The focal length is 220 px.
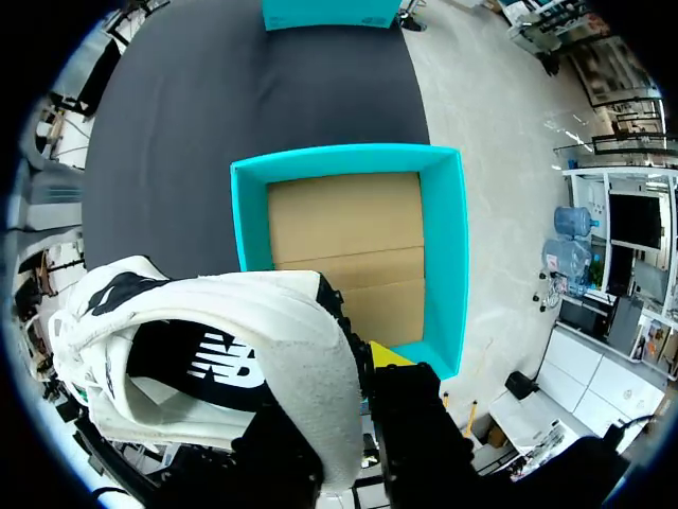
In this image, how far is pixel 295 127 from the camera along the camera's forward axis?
1.121ft

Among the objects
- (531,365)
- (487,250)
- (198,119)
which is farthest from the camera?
(531,365)

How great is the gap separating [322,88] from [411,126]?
0.191 m

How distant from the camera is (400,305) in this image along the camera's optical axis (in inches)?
16.83

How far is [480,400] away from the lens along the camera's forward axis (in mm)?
1635

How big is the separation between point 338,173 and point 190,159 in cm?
30.2

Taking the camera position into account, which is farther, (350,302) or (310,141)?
(350,302)

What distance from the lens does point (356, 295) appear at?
41.0cm

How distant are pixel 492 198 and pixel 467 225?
4.330ft

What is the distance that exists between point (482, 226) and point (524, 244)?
1.698 feet

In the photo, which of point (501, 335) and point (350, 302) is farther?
point (501, 335)

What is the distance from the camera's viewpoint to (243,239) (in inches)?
9.46

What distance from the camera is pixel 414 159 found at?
0.296 meters

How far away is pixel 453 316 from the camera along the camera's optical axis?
32.5cm

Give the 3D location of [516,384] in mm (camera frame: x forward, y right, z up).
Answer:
(1526, 1627, -1230)

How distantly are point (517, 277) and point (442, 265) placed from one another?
1572 millimetres

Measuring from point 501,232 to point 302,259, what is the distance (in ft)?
4.881

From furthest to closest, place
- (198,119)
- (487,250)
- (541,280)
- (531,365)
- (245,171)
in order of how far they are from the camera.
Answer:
(531,365), (541,280), (487,250), (198,119), (245,171)

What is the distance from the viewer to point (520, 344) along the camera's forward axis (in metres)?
1.576

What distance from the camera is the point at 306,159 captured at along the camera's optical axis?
9.84 inches

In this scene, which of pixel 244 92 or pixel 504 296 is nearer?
pixel 244 92

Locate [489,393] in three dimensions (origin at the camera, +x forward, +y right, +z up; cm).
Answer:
(164.5, 137.7, -134.0)

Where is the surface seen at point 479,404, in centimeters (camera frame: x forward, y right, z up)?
(165.0, 127.6, -145.4)
